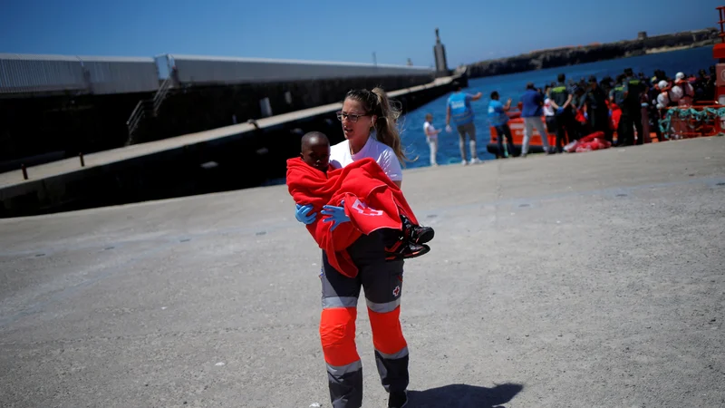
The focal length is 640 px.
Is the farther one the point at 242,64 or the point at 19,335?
the point at 242,64

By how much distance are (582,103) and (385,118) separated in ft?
40.4

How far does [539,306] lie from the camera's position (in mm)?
4535

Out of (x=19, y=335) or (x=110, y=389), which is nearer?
(x=110, y=389)

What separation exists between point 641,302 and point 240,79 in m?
34.5

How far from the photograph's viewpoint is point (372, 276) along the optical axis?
3.19 metres

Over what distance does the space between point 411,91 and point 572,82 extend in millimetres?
56229

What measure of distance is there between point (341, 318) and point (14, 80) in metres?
19.8

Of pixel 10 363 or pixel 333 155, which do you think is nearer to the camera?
pixel 333 155

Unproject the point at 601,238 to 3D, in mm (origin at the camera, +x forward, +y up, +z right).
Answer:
(5910, -315, 2217)

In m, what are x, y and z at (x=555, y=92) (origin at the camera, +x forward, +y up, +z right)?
(14.17, 2.47, 4.29)

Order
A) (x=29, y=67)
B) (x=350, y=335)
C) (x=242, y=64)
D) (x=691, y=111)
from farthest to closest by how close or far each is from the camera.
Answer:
(x=242, y=64), (x=29, y=67), (x=691, y=111), (x=350, y=335)

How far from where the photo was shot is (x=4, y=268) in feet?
24.4

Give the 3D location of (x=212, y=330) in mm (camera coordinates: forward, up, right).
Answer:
(4832, -959, -1138)

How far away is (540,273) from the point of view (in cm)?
524

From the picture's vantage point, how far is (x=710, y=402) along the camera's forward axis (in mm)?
2998

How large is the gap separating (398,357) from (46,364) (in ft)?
8.88

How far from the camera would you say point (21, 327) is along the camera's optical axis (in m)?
5.33

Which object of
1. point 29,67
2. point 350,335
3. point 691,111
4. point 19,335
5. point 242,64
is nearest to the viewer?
point 350,335

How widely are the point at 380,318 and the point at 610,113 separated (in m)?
14.6

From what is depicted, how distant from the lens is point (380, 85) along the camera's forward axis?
393cm

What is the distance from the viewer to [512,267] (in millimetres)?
5477

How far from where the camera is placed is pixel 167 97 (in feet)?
88.6
